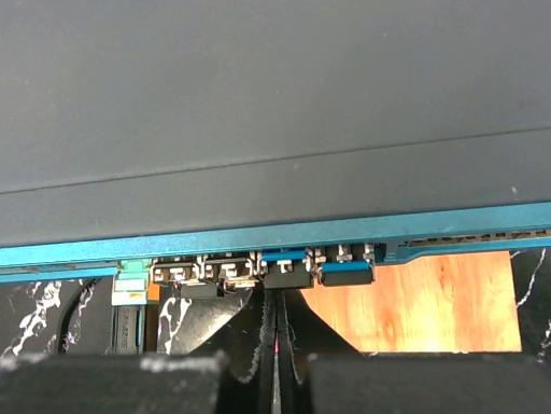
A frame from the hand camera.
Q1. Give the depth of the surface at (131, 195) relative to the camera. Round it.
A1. Roughly 11cm.

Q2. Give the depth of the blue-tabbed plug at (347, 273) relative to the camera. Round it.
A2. Roughly 10cm.

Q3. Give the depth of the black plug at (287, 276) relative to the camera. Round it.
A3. Roughly 10cm.

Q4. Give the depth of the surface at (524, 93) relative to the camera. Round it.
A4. Roughly 9cm.

